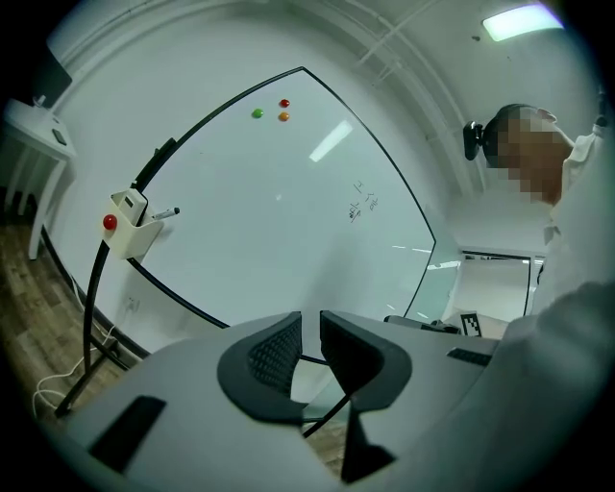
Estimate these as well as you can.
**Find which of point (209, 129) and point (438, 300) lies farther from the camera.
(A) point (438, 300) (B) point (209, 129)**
(A)

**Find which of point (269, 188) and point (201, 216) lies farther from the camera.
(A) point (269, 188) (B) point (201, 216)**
(A)

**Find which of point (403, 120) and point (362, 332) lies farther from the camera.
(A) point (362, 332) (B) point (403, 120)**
(B)

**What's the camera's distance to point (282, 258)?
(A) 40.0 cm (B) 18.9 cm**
(A)

